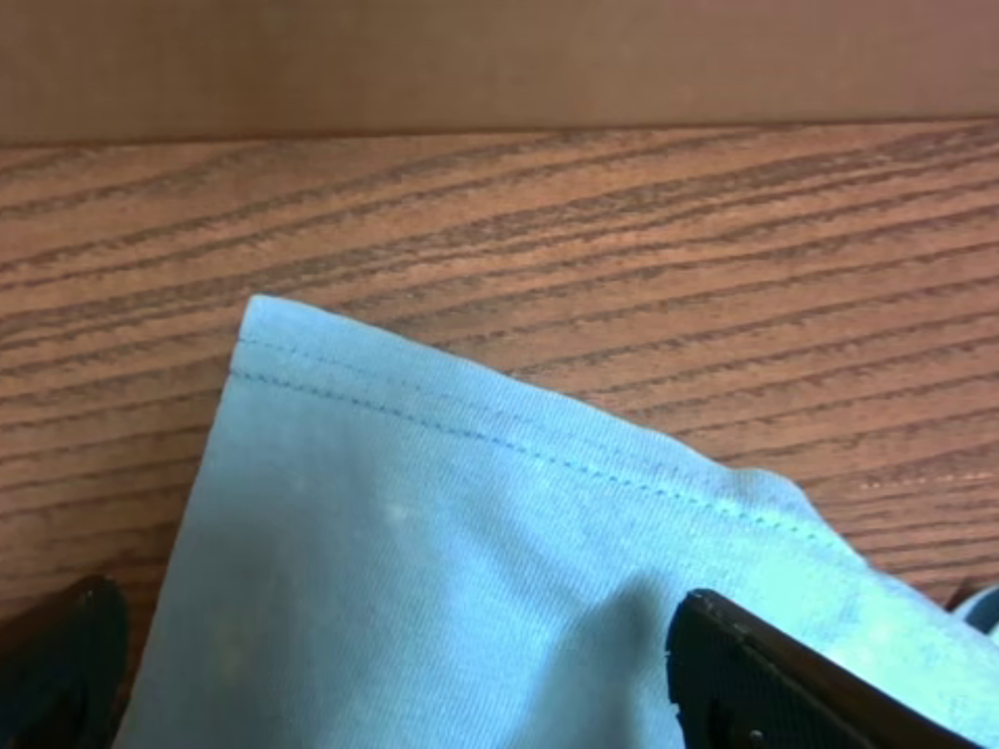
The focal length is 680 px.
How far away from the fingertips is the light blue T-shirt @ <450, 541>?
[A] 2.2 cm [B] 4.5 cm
A
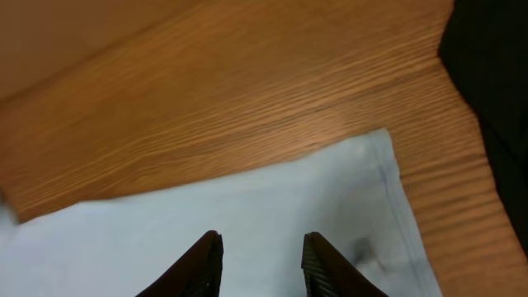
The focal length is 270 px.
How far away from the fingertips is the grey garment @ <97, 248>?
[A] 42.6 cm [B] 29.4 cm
B
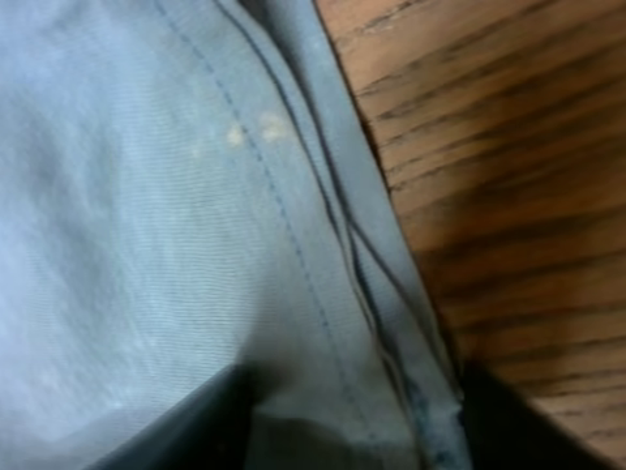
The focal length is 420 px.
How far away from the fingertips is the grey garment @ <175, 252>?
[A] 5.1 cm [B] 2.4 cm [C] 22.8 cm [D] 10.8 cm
A
